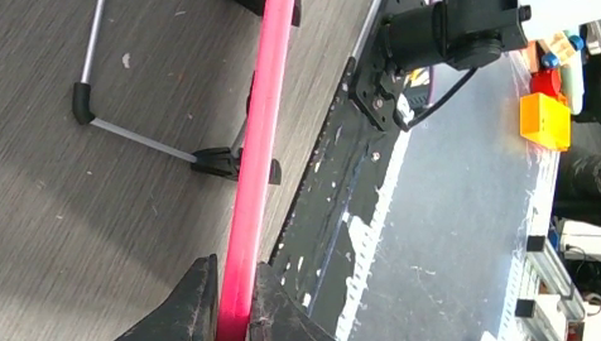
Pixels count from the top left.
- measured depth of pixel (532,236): 0.923 m
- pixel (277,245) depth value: 0.465 m
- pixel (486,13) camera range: 0.521 m
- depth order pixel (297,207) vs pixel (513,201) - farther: pixel (513,201)
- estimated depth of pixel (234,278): 0.105 m
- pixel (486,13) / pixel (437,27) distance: 0.059 m
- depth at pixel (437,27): 0.571 m
